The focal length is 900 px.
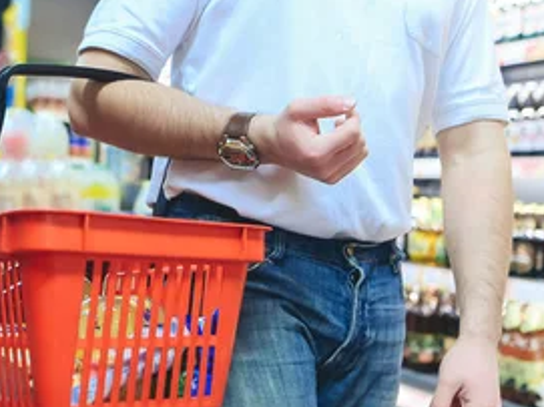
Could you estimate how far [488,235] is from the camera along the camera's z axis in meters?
1.27

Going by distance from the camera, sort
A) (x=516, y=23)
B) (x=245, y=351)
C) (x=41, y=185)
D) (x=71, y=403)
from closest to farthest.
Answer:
(x=71, y=403) → (x=245, y=351) → (x=41, y=185) → (x=516, y=23)

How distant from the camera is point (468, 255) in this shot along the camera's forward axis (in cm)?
126

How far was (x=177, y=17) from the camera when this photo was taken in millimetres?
1083

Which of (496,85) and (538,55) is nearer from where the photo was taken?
(496,85)

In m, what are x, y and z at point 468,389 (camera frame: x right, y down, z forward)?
(0.24, 0.23, 1.16)

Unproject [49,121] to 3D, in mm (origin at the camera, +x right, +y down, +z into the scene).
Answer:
(-777, -287, 3091)

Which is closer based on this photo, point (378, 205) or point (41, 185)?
point (378, 205)

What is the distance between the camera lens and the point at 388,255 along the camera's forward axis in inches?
48.6

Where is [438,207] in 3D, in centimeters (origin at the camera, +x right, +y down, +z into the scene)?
(68, 1, 383)

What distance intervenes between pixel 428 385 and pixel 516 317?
1.38 ft

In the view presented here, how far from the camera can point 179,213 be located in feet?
3.67

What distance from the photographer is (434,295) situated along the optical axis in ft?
12.5

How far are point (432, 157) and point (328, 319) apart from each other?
111 inches

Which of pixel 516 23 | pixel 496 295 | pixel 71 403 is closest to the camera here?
pixel 71 403

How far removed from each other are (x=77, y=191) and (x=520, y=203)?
172 cm

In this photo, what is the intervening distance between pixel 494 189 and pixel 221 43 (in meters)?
0.45

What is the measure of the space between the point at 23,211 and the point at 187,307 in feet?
0.69

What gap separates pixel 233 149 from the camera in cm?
97

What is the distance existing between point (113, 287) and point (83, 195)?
210 centimetres

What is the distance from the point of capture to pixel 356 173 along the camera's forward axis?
114 centimetres

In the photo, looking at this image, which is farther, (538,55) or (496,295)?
(538,55)

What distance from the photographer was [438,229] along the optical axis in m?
3.81
